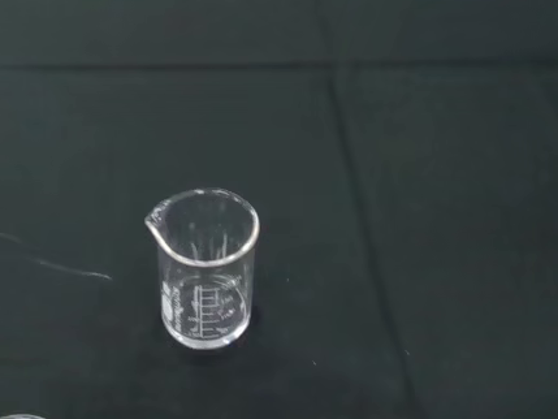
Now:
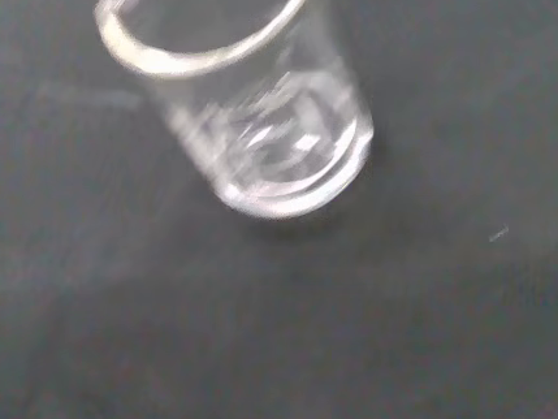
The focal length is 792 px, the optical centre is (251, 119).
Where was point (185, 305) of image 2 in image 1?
[152, 395]
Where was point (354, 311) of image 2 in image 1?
[246, 400]
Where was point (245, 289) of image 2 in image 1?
[186, 388]
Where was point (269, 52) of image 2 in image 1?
[234, 262]
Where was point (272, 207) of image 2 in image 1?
[201, 344]
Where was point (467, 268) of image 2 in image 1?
[302, 380]
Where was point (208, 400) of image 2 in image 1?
out of view
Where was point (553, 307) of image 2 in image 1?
[341, 399]
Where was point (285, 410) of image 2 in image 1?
out of view
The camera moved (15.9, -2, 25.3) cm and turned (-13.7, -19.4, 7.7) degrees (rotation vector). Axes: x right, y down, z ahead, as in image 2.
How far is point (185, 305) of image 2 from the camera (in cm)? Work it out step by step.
Same point in image 1: (152, 395)
Lens distortion: small
Without the rotation = (152, 395) rotated by (13.7, 19.4, -7.7) degrees = (447, 190)
Shift in x = 447 - 185 = 262 px
Pixels from centre = 447 - 251 = 196 px
Depth = (focal length * move right - pixels from centre * move ahead) / shift = (792 * 15.9 - 196 * 25.3) / 262 = (12592.8 - 4958.8) / 262 = 7634 / 262 = 29.1 cm
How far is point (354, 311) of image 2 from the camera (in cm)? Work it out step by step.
Same point in image 1: (246, 400)
Lens distortion: small
Without the rotation = (246, 400) rotated by (13.7, 19.4, -7.7) degrees = (544, 189)
Shift in x = 544 - 354 = 190 px
Pixels from centre = 544 - 251 = 293 px
Depth = (focal length * move right - pixels from centre * move ahead) / shift = (792 * 15.9 - 293 * 25.3) / 190 = (12592.8 - 7412.9) / 190 = 5179.9 / 190 = 27.3 cm
